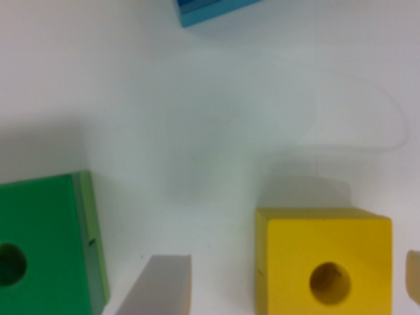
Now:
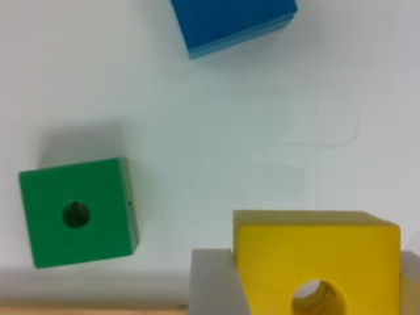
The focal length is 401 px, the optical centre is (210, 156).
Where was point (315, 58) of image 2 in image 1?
[365, 25]
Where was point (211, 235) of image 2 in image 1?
[216, 285]
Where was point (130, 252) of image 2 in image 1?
out of view
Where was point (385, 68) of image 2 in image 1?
out of view
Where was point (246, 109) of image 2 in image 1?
[265, 100]
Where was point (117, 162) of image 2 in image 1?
[70, 179]
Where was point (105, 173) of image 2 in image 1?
[51, 198]
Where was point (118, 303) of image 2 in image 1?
out of view
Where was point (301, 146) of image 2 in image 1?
[346, 153]
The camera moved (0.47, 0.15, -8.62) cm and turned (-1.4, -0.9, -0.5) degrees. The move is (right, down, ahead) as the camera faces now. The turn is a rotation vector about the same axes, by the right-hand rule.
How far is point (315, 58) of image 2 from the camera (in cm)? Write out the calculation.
Same point in image 1: (365, 25)
Lens distortion: small
Corrected for the turn = (365, 25) rotated by (1.4, 0.9, 0.5) degrees = (375, 15)
Parallax in x = 375 - 315 = 60 px
Pixels from centre = 375 - 210 = 165 px
Depth = (focal length * move right - pixels from centre * move ahead) / parallax = (401 * 0.47 - 165 * (-8.62)) / 60 = (188.47 - (-1422.3)) / 60 = 1610.77 / 60 = 26.8 cm
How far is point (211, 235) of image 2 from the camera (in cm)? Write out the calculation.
Same point in image 1: (216, 285)
Lens distortion: small
Corrected for the turn = (216, 285) rotated by (1.4, 0.9, 0.5) degrees = (221, 274)
Parallax in y = 274 - 235 = 39 px
Pixels from centre = 274 - 156 = 118 px
Depth = (focal length * move down - pixels from centre * move ahead) / parallax = (401 * 0.15 - 118 * (-8.62)) / 39 = (60.15 - (-1017.16)) / 39 = 1077.31 / 39 = 27.6 cm
